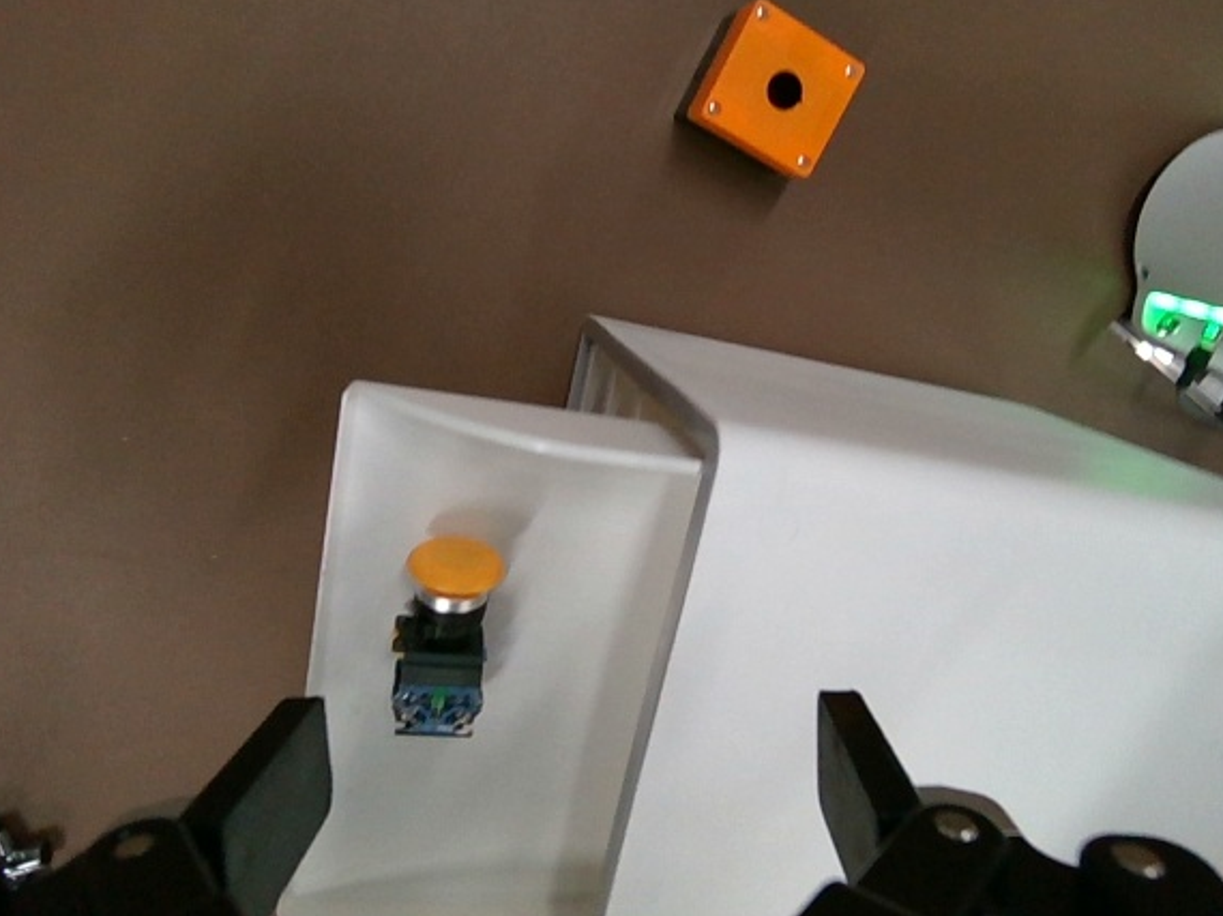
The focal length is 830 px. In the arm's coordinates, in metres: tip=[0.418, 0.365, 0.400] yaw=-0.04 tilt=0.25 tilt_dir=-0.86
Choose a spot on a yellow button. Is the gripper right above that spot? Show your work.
Yellow button: pixel (455, 565)
Going straight down, the gripper lands at: (498, 318)
Gap right in the image ≈ -0.028 m
Gap up in the image ≈ -0.050 m
Image right, in the arm's axes = (cos(yaw), sin(yaw)) = (cos(-0.04), sin(-0.04)) = (0.999, -0.040)
Image up, in the arm's axes = (-sin(yaw), cos(yaw)) = (0.040, 0.999)
Move = gap right × image right + gap up × image up = -0.028 × (0.999, -0.040) + (-0.050) × (0.040, 0.999) = (-0.030, -0.049) m
Target = tip + move = (0.418, 0.365) + (-0.030, -0.049) = (0.388, 0.316) m
Distance to move = √((-0.030)² + (-0.049)²) = 0.057 m
Lined up (within 0.02 m)? 0.057 ≥ 0.02, so no
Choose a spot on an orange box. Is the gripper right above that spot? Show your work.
Orange box: pixel (775, 93)
Going straight down, the gripper lands at: (498, 318)
Gap right in the image ≈ 0.168 m
Gap up in the image ≈ 0.138 m
Image right, in the arm's axes = (cos(yaw), sin(yaw)) = (cos(-0.04), sin(-0.04)) = (0.999, -0.040)
Image up, in the arm's axes = (-sin(yaw), cos(yaw)) = (0.040, 0.999)
Move = gap right × image right + gap up × image up = 0.168 × (0.999, -0.040) + 0.138 × (0.040, 0.999) = (0.173, 0.131) m
Target = tip + move = (0.418, 0.365) + (0.173, 0.131) = (0.591, 0.496) m
Distance to move = √(0.173² + 0.131²) = 0.217 m
Lined up (within 0.02 m)? 0.217 ≥ 0.02, so no
